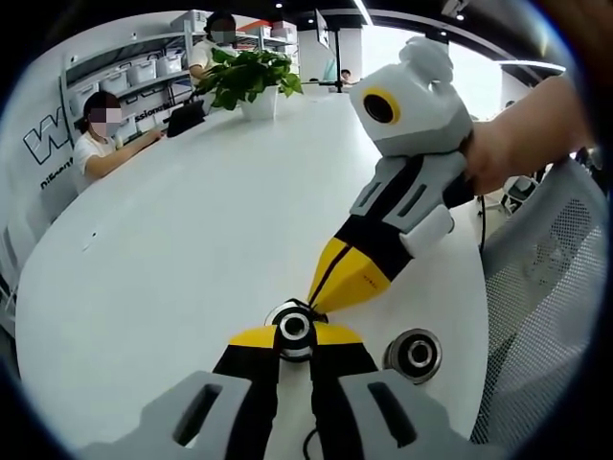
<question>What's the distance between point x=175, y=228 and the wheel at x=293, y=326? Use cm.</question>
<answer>20.4 centimetres</answer>
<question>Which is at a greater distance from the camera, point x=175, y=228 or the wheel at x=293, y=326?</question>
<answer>point x=175, y=228</answer>
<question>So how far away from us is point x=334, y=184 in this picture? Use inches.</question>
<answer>11.1 inches</answer>
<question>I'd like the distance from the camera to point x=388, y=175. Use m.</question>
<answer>0.133 metres</answer>
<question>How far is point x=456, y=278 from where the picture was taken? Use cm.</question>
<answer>15.9 centimetres</answer>
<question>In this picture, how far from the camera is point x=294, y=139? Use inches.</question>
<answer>17.3 inches</answer>
